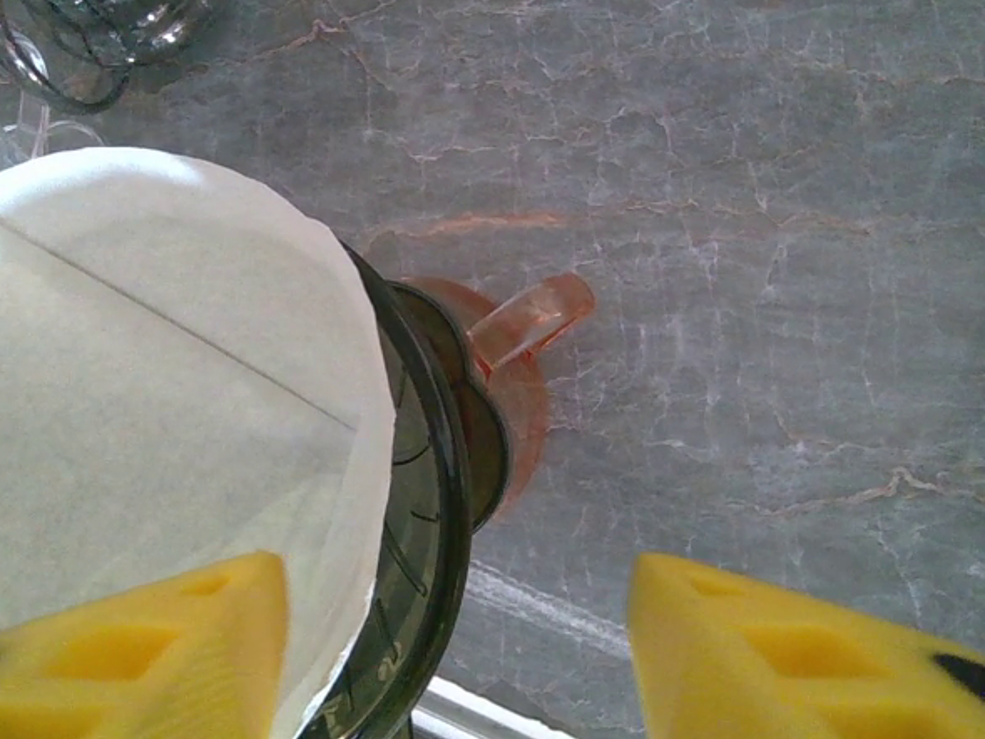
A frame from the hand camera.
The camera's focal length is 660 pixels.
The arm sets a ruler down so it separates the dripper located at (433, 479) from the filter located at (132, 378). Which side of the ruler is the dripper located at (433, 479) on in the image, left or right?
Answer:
right
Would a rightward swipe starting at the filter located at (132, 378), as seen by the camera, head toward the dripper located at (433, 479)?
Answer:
yes
